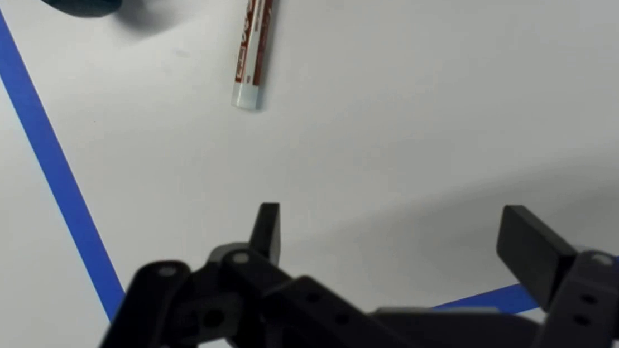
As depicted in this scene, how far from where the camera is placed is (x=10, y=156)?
1.107 feet

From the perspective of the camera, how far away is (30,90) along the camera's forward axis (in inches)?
12.74

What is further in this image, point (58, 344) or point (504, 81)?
point (58, 344)

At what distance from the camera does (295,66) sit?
0.993 feet

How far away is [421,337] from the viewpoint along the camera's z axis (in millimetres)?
87

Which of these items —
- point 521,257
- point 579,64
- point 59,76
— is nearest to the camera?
point 521,257

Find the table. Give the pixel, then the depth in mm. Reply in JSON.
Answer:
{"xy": [375, 109], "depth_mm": 303}

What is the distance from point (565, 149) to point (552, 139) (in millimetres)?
12

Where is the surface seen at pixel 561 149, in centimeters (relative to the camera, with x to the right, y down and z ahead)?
(18.3, -1.8, 29.6)

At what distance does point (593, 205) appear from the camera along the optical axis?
301 mm

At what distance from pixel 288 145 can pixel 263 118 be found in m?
0.029

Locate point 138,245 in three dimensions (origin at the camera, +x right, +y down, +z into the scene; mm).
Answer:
(-143, 60, 343)

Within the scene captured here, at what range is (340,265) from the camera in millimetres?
329

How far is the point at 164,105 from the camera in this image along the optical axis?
1.041 feet

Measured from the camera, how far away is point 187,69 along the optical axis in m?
0.310

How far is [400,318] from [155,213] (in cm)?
28.2

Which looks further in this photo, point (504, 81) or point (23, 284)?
point (23, 284)

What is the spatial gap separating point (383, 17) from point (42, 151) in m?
0.289
